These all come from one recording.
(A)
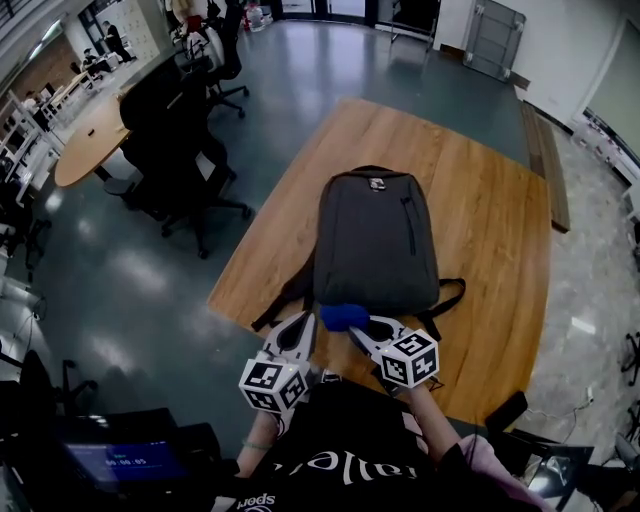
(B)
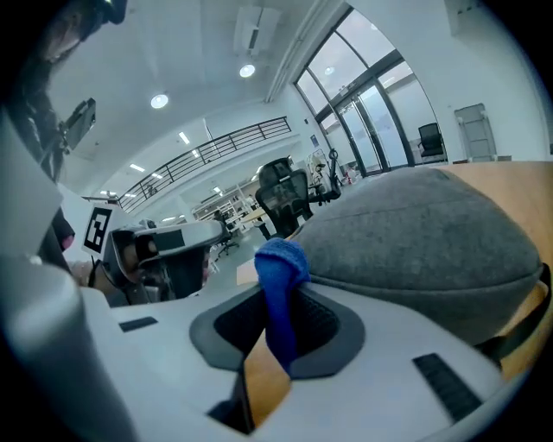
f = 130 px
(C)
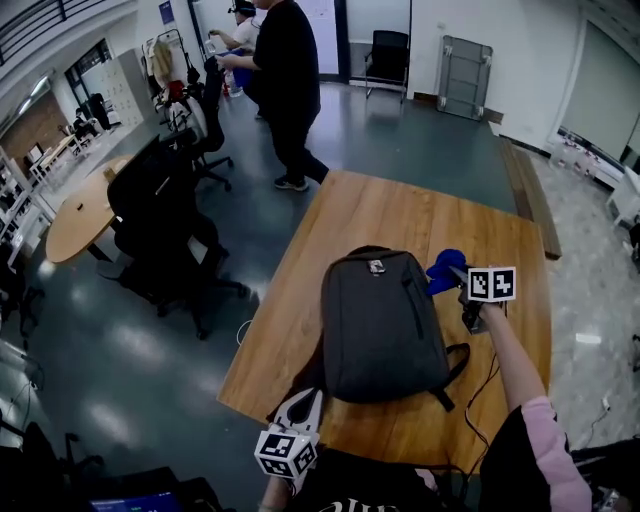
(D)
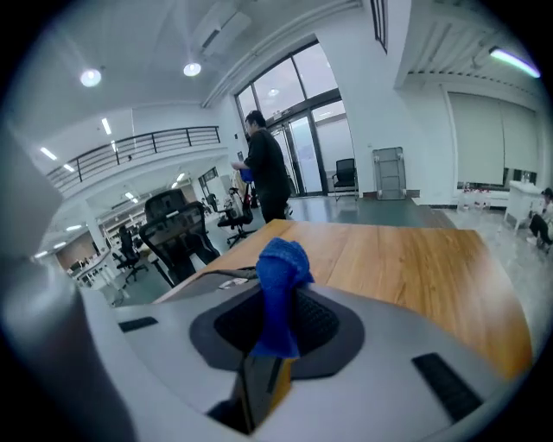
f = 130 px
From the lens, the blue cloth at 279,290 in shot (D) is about 0.08 meters away.
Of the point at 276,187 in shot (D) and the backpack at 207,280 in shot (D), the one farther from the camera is the point at 276,187 in shot (D).
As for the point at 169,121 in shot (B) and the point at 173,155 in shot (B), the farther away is the point at 173,155 in shot (B).
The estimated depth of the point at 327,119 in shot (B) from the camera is 3.87 meters.
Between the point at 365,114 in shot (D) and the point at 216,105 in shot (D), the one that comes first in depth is the point at 365,114 in shot (D).
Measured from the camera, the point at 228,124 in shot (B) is 4.52 meters away.
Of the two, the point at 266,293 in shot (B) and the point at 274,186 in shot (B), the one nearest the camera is the point at 266,293 in shot (B).
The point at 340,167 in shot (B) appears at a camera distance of 4.56 meters.
